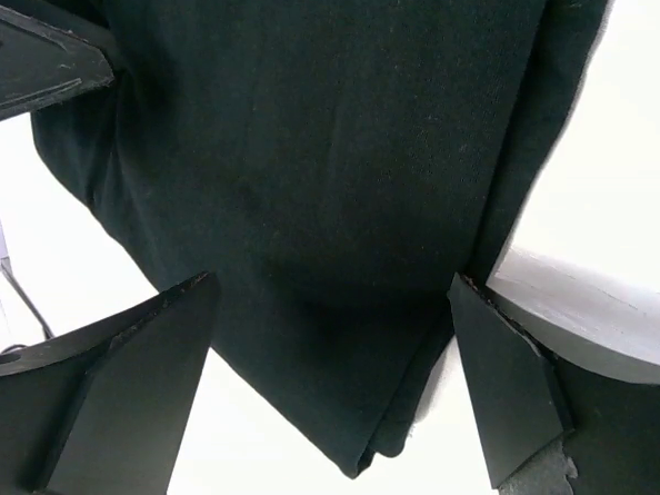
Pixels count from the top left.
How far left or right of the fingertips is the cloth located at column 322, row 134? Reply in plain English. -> Seen from the wrist camera, the cloth located at column 322, row 134 is offset from the fingertips by 5 millimeters to the left.
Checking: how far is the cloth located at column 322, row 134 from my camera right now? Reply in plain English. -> The distance between the lens and the cloth located at column 322, row 134 is 149 millimeters.
